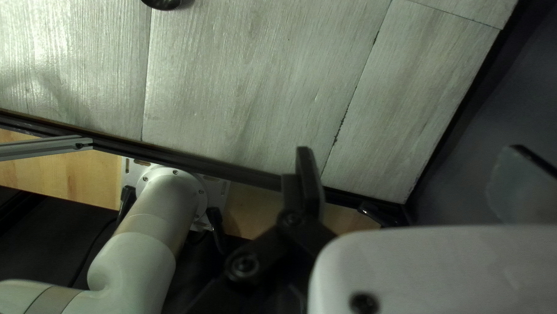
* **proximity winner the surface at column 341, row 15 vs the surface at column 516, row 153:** The surface at column 516, row 153
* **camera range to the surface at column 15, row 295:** 30.0 cm
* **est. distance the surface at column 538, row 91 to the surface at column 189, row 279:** 64.9 cm
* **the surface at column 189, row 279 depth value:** 59.9 cm
